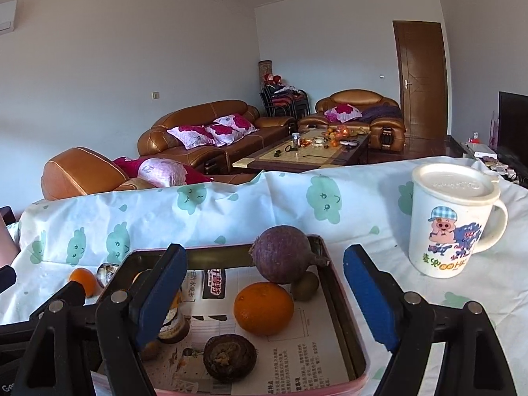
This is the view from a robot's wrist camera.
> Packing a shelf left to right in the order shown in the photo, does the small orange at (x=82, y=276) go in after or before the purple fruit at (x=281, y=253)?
Before
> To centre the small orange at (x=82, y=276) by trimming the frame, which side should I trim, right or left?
Right
